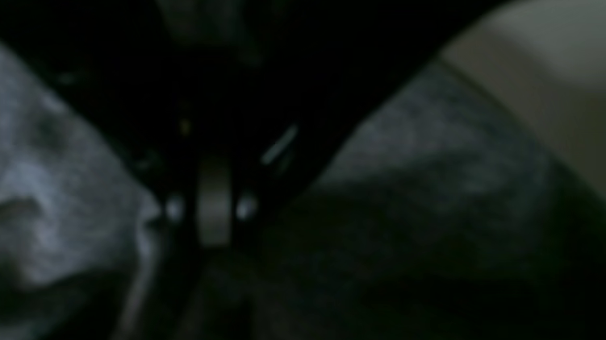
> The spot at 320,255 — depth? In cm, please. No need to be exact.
about 12 cm
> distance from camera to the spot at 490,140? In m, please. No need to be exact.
about 0.13 m
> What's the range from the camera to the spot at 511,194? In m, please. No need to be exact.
about 0.12 m
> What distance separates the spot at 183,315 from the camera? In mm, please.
about 109 mm
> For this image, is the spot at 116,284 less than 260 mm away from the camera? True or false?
true
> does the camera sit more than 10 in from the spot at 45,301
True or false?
false
